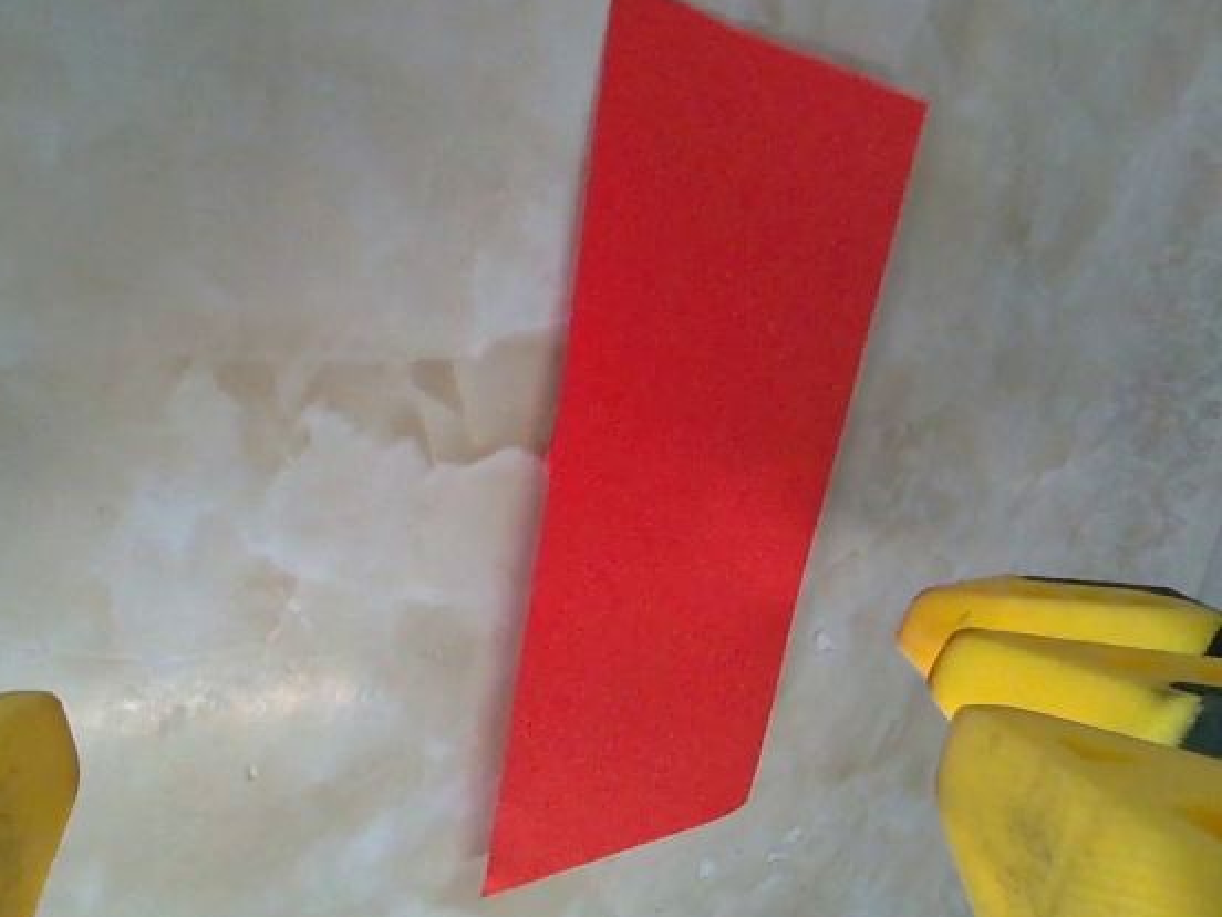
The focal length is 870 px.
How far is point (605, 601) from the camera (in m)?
0.21
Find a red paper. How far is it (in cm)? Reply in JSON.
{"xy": [747, 176], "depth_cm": 20.3}
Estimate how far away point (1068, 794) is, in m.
0.07
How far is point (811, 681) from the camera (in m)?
0.28
